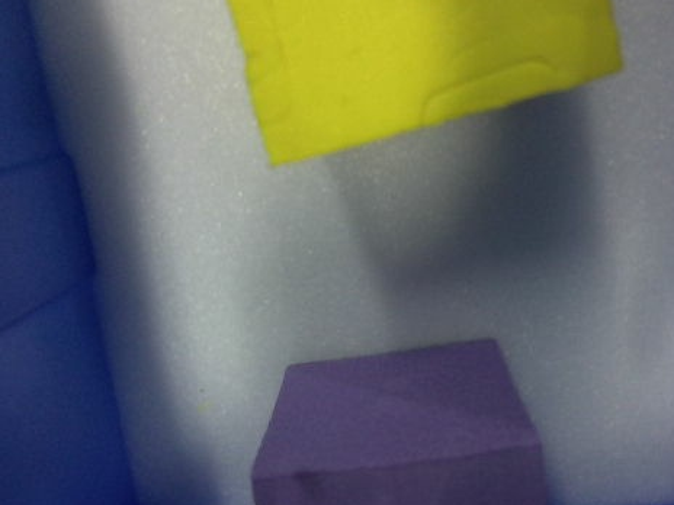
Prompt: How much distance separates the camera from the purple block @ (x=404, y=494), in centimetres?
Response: Approximately 13.3 cm

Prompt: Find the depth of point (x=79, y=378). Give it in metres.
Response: Approximately 0.179 m

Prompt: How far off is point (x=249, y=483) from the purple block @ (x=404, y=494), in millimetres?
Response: Approximately 81 mm

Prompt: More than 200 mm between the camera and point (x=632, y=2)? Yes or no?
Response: No

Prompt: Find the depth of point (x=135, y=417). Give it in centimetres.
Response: Approximately 19.7 cm

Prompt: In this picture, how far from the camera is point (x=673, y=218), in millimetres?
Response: Approximately 172 mm

